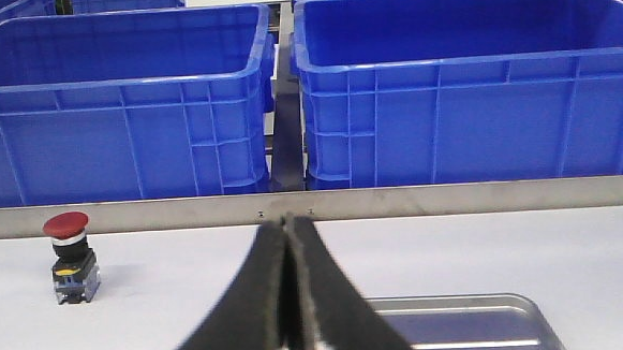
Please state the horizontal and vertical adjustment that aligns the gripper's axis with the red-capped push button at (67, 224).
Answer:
Move 7.5 in to the left and 7.3 in down.
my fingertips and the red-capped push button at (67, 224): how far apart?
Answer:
16.0 in in a straight line.
